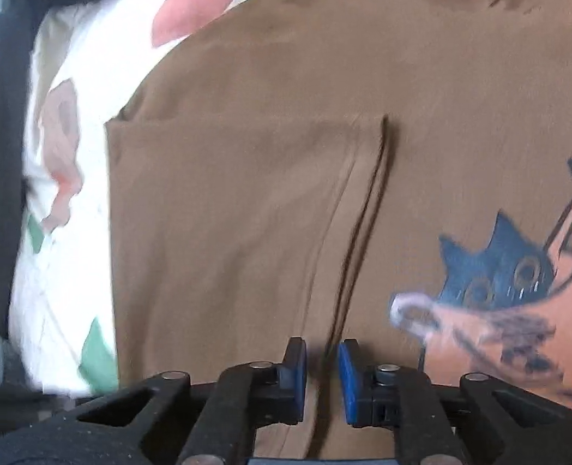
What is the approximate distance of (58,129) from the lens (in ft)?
1.054

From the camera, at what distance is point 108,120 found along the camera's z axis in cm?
26.9

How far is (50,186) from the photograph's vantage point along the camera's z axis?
0.342 m

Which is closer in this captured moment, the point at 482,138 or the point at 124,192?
the point at 482,138

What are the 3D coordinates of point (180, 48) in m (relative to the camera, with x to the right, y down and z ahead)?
(-0.072, -0.122, 0.250)

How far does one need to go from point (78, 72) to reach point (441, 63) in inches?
11.68

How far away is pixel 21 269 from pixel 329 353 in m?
0.350

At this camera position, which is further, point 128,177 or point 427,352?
point 128,177

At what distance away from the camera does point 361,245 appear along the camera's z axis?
17.3 cm

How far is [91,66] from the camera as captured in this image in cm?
30.1

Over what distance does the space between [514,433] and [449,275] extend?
101 millimetres

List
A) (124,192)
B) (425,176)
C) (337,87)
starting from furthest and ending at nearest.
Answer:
(124,192) > (337,87) > (425,176)

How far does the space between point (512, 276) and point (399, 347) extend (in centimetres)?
5.3

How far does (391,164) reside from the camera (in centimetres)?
17.7

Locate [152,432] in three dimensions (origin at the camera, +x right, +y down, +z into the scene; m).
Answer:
(-0.025, 0.035, 0.066)

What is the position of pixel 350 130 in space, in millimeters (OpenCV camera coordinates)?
(29, -47, 185)

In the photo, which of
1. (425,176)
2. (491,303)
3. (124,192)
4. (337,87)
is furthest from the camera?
(124,192)

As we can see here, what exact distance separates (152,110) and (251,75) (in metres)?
0.072

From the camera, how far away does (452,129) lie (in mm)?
167

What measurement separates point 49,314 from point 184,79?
8.73 inches

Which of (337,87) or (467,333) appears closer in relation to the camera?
(467,333)

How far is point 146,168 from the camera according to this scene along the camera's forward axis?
24.4 centimetres

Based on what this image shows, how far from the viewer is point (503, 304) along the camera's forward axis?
140 mm
